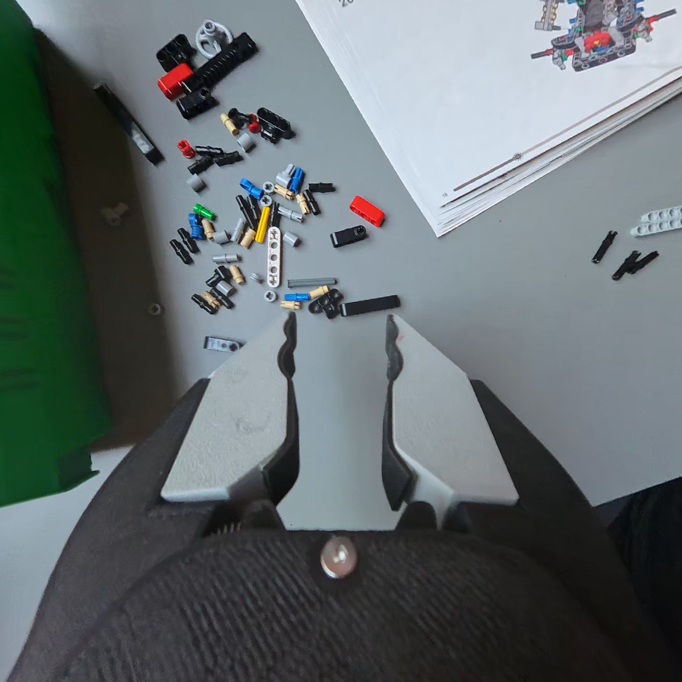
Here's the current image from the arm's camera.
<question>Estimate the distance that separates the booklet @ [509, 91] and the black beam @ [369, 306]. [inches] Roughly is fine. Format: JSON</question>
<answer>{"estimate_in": 7}</answer>
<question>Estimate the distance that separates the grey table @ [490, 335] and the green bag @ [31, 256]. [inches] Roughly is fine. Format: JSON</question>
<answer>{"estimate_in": 11}</answer>
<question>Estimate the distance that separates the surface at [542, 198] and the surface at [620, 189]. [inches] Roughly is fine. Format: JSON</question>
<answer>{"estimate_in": 2}</answer>
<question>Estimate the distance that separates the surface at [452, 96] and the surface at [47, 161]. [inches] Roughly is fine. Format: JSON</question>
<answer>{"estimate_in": 10}</answer>
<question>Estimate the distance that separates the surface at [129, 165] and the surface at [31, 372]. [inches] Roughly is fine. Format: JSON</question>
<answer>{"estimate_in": 6}</answer>
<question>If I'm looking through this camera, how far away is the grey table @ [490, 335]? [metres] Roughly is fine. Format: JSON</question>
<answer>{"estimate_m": 0.21}</answer>
